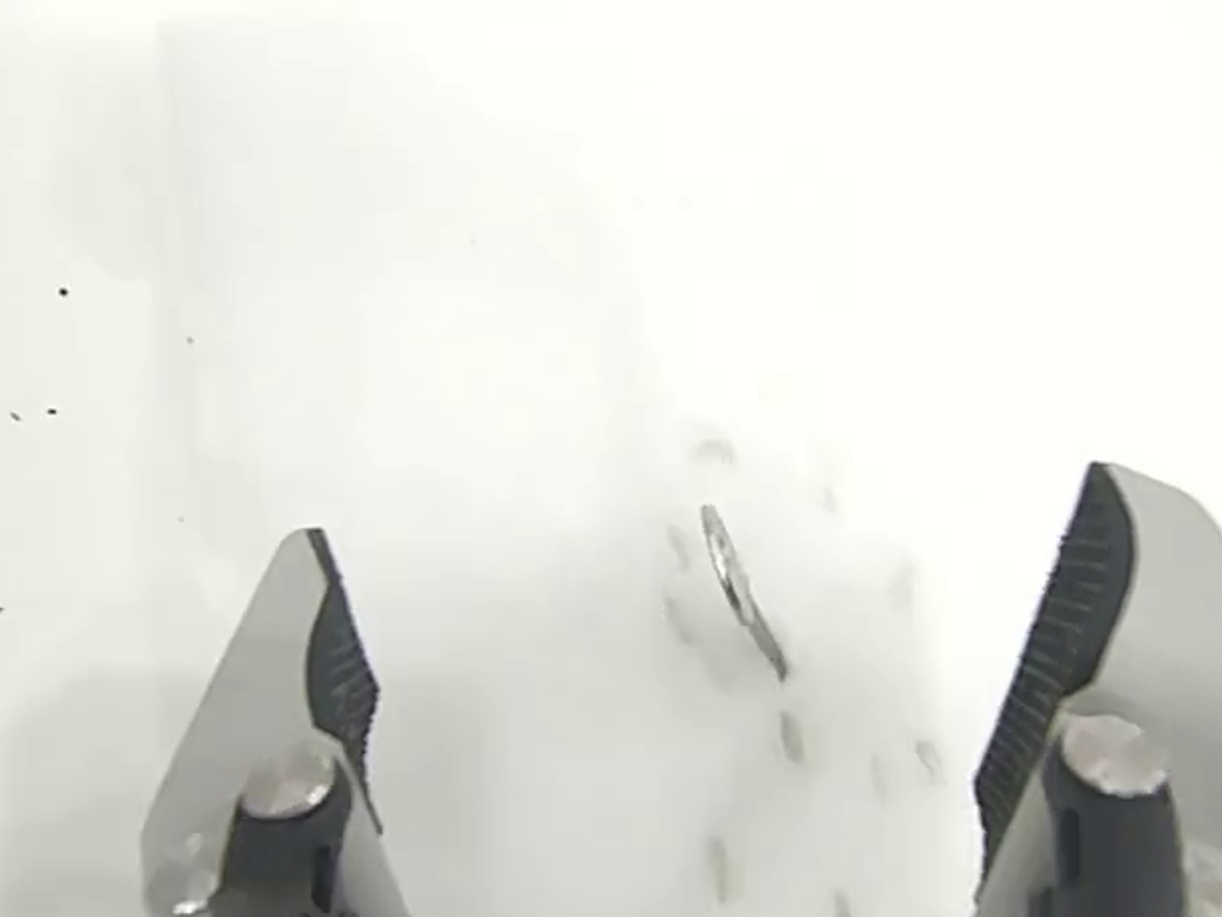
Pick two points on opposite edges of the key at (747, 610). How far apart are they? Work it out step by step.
True size ≈ 3.1 cm
Edge pixels: (700, 506), (778, 678)
Apparent size = √((778 − 700)² + (678 − 506)²) = 189 px
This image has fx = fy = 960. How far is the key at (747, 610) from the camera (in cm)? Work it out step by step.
Distance from the camera = focal length × true size ÷ apparent size = 960 × 3.1 ÷ 189 = 15.7 cm
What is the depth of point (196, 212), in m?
0.160
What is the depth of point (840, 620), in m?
0.159
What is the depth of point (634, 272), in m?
0.167
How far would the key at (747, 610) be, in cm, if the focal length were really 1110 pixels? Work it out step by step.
Distance from the camera = focal length × true size ÷ apparent size = 1110 × 3.1 ÷ 189 = 18.2 cm
